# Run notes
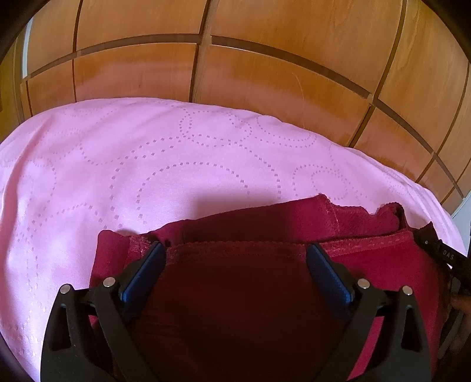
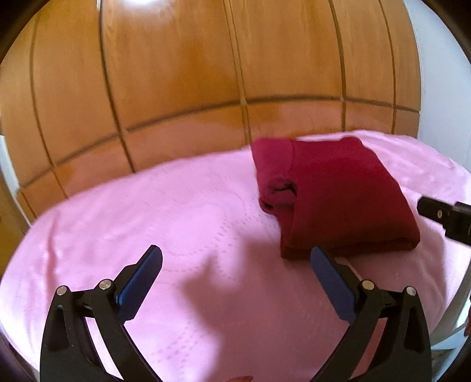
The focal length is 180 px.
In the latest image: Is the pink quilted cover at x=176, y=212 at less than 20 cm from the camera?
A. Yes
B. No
B.
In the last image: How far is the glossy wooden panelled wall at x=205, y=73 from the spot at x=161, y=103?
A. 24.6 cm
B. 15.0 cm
B.
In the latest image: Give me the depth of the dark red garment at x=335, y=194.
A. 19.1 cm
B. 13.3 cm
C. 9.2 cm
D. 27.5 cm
A.
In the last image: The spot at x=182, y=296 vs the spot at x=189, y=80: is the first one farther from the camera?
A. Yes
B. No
B.
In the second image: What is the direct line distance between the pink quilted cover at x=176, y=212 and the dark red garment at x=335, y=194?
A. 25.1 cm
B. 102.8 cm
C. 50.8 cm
A.
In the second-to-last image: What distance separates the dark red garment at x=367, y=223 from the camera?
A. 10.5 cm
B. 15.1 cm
B.
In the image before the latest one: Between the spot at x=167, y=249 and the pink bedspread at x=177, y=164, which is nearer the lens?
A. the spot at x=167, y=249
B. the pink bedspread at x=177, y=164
A.
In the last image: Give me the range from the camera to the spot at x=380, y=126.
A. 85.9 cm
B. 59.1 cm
B.
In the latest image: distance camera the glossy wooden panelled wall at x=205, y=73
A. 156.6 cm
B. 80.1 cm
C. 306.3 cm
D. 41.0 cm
D.
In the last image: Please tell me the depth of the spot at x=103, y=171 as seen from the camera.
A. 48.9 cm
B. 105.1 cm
A.
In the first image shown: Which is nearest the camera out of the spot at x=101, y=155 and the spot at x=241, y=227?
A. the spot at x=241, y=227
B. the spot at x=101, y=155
A.
